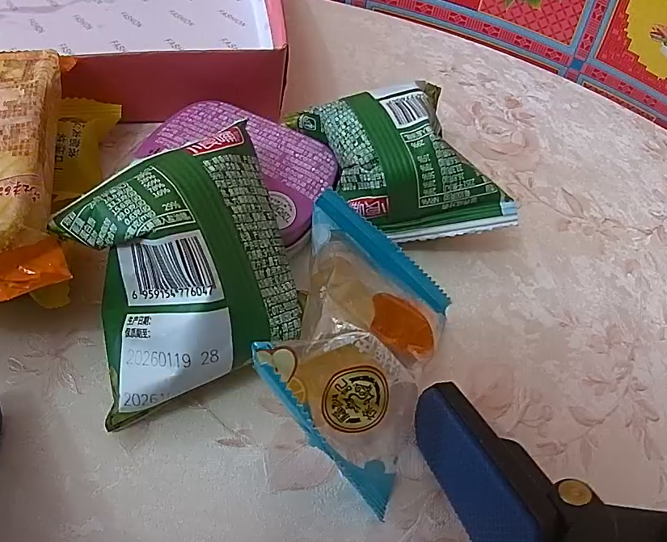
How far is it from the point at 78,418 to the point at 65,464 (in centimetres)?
1.2

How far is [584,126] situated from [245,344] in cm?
22.7

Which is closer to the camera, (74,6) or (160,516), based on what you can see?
(160,516)

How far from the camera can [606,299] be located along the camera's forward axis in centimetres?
16.4

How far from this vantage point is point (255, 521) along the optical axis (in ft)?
0.33

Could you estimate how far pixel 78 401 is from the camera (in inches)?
4.14

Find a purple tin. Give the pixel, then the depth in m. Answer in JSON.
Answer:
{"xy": [289, 163], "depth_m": 0.146}

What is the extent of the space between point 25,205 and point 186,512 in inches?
3.03

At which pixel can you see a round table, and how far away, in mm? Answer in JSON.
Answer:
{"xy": [613, 268], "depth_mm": 174}

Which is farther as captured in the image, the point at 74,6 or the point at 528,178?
the point at 74,6

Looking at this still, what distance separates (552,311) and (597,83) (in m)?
0.21

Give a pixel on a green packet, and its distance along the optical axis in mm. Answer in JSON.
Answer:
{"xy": [193, 268], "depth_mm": 96}

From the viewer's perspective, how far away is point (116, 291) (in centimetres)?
10.2

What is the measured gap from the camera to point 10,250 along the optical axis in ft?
0.29

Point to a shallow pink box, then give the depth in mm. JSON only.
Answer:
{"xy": [127, 75], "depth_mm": 149}

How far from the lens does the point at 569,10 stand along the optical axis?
0.819 ft

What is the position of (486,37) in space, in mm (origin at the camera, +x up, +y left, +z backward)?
(142, -103, -279)

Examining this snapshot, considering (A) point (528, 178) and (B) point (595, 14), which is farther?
(B) point (595, 14)

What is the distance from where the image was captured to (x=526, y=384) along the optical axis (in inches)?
5.37

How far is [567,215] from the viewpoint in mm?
187

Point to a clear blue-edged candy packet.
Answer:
[359,349]

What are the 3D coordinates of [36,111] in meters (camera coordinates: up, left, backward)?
(0.042, 0.075, -0.107)
